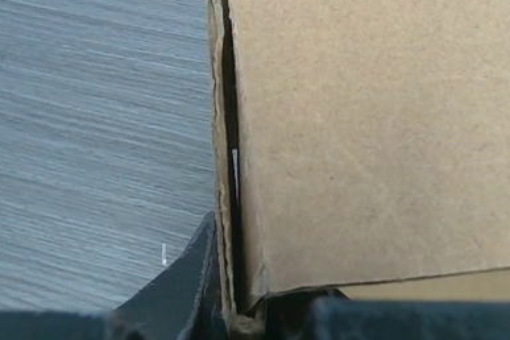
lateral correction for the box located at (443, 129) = right
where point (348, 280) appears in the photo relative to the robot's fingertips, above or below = below
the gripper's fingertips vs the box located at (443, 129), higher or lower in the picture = lower
